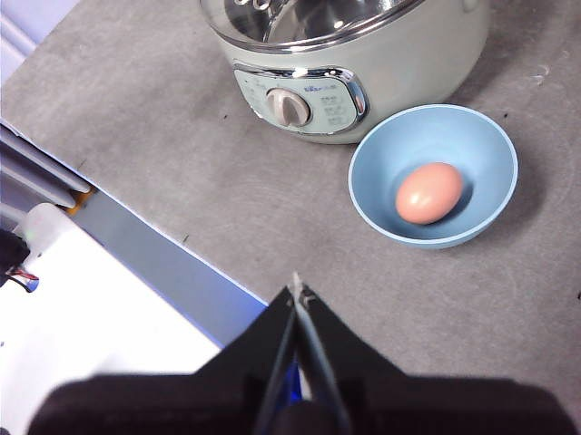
Choose which is wider in reality, the plate located at (371,180) or the brown egg.
Answer:
the plate
What is the camera-frame offset (left/right, up/down, forward/back) of the brown egg located at (428,194) relative to the plate located at (371,180)?
Answer:
right by 3.8 centimetres; down by 1.3 centimetres; back by 3.1 centimetres
